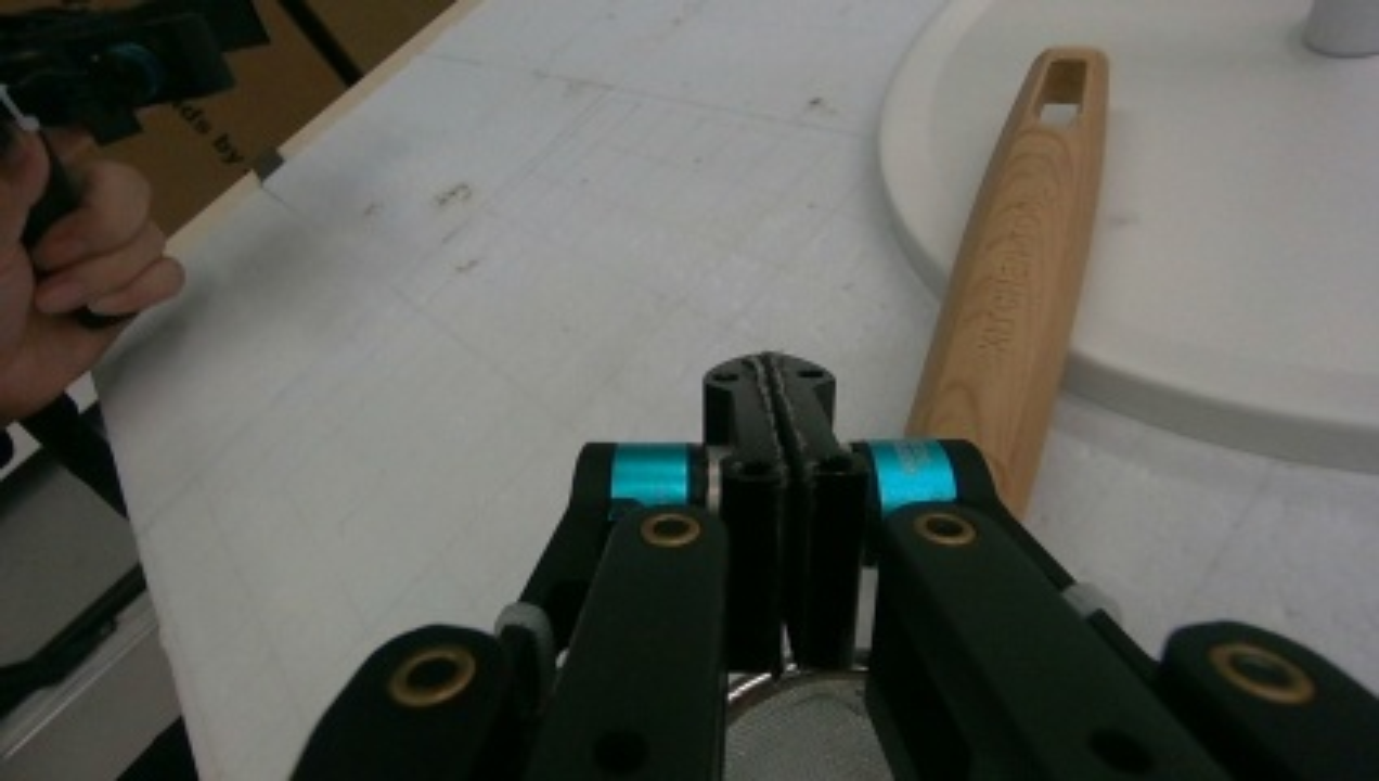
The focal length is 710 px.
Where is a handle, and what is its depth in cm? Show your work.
Position in the image: (1016, 274)
Edge pixels: (958, 256), (1080, 289)
Span in the image = √((1080 - 958)² + (289 - 256)²) = 126 px
Actual span ≈ 2.3 cm
Depth = focal length × actual span / span in the image = 710 × 2.3 / 126 = 13.0 cm
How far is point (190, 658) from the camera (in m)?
0.199
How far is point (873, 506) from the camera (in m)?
0.080
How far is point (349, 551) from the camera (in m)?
0.199
